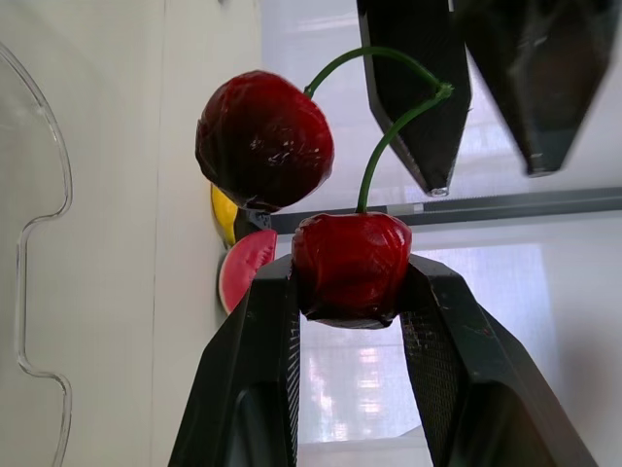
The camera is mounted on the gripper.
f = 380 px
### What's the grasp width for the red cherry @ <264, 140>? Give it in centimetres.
That'd be about 3.0 centimetres.

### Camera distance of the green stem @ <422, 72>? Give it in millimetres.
Roughly 98 millimetres from the viewpoint.

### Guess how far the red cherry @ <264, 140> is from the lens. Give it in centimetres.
The red cherry @ <264, 140> sits about 7.8 centimetres away.

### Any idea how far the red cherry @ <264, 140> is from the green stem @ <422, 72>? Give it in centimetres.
4.9 centimetres

